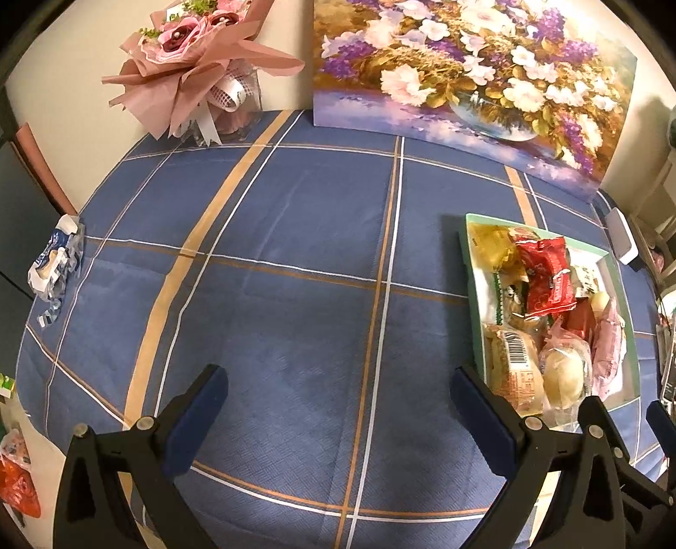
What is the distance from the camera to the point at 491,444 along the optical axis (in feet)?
0.208

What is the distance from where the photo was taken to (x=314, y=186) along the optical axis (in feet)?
1.079

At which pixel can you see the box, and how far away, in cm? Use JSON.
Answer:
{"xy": [471, 271], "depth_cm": 23.3}

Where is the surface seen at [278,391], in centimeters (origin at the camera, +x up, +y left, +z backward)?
(-9.7, 5.0, -20.1)

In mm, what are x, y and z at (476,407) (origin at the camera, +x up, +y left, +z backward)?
(-48, -51, -78)

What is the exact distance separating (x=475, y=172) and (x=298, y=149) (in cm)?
28.3

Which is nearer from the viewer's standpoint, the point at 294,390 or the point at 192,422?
the point at 192,422

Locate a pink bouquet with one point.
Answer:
[196, 56]

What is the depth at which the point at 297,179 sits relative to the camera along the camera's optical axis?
0.337m

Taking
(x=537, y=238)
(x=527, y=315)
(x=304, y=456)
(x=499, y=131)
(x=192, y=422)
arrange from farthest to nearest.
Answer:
(x=499, y=131), (x=537, y=238), (x=527, y=315), (x=304, y=456), (x=192, y=422)

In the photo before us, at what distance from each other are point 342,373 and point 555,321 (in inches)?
8.59

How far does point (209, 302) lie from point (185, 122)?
307 millimetres

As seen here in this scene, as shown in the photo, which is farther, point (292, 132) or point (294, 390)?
point (292, 132)

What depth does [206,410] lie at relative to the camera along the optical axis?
7.9 cm

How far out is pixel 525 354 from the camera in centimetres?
17.1

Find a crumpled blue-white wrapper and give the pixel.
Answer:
(54,263)

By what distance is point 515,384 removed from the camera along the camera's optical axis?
157 mm

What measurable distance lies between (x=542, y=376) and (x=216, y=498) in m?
0.296

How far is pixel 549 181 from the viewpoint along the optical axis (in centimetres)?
36.2

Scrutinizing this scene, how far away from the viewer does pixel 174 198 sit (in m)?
0.332
